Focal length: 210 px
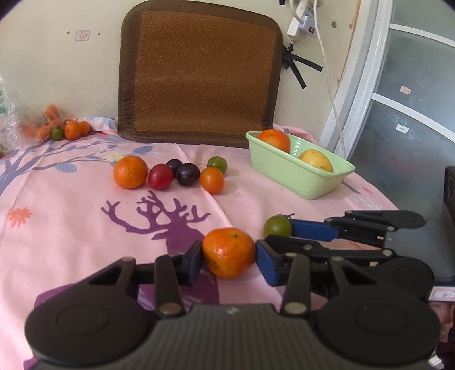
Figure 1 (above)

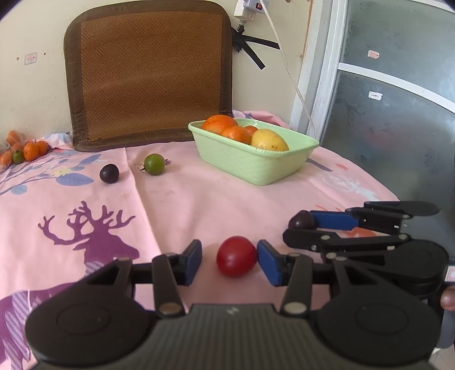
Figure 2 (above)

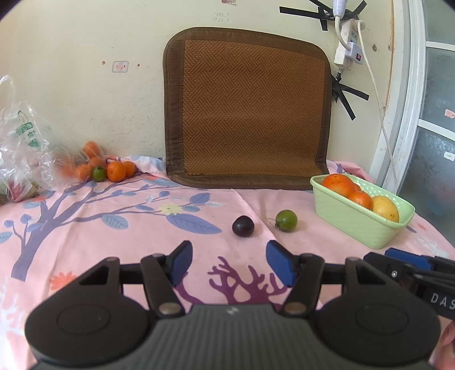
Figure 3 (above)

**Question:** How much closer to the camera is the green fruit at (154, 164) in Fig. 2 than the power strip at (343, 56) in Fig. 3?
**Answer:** 12.1 cm

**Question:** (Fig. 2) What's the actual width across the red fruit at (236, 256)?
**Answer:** Around 2.8 cm

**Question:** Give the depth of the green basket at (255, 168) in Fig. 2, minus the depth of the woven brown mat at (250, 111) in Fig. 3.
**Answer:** -15.9 cm

